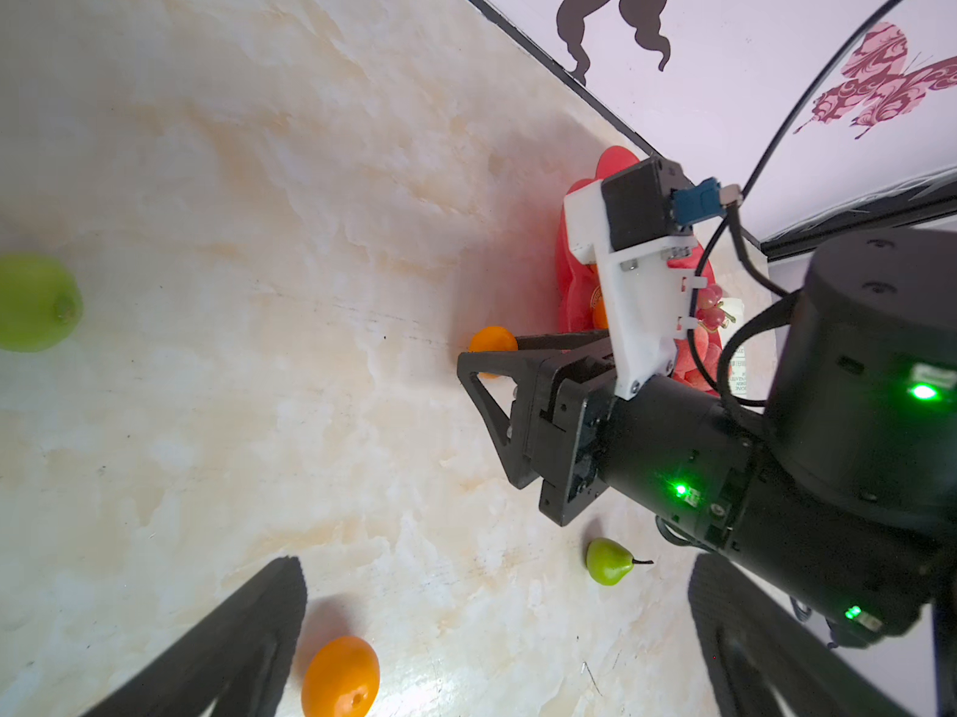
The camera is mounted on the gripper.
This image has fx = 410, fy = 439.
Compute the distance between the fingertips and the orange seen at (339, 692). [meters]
0.135 meters
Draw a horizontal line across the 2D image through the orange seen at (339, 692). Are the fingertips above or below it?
above
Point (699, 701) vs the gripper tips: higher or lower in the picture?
lower
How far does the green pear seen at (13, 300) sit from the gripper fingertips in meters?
0.167 meters
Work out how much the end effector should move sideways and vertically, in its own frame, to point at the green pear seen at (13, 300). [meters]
0.149 meters left and 0.043 meters up
